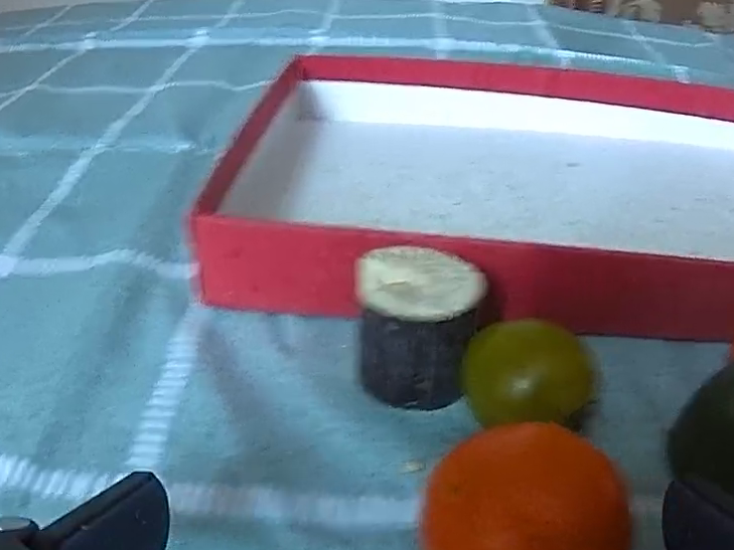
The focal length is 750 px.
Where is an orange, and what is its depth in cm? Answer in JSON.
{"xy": [524, 515], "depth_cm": 12.9}
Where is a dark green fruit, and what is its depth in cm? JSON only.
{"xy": [730, 433], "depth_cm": 16.8}
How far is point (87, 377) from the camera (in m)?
0.202
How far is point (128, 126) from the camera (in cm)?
36.7
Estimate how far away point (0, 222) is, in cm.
27.5
